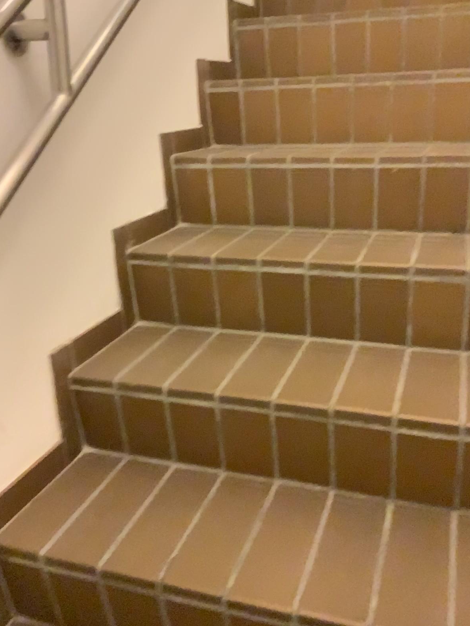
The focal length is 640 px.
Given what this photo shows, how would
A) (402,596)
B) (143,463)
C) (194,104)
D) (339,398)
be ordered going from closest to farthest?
(402,596)
(339,398)
(143,463)
(194,104)

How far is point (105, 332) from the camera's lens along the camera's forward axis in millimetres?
1396

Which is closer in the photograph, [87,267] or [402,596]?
[402,596]

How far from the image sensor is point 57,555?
1062 millimetres

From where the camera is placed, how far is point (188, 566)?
101 cm

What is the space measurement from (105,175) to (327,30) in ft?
3.35

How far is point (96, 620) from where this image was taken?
1.11 metres

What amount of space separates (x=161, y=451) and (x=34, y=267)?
44cm

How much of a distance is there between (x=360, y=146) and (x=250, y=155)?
0.28 meters

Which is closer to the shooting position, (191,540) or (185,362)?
(191,540)

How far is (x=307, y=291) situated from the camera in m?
1.37

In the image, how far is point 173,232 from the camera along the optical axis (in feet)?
5.17

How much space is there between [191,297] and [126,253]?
179 millimetres

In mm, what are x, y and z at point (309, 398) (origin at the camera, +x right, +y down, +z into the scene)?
(134, 152, 1140)

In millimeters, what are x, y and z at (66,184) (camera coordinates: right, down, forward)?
(-325, -248, 1225)

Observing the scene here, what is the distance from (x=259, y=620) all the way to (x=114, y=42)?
1143 mm

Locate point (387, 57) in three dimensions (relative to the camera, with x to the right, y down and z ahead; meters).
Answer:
(0.45, -0.76, 1.87)

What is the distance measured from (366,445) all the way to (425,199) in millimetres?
653

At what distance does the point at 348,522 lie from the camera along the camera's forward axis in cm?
108

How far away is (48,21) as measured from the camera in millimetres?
1042

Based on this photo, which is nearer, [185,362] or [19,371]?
[19,371]

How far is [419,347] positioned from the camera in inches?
51.4

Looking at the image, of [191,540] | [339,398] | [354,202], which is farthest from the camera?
[354,202]
